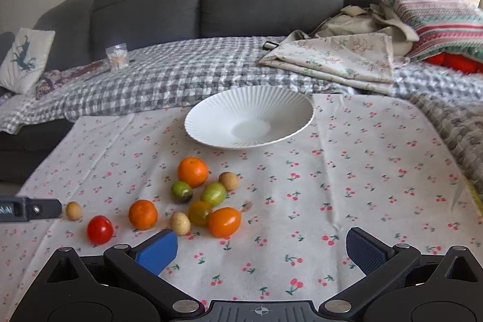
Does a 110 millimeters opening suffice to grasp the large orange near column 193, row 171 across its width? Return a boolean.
True
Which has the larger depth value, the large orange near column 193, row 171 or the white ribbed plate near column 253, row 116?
The white ribbed plate.
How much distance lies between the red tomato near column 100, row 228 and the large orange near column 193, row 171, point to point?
146 millimeters.
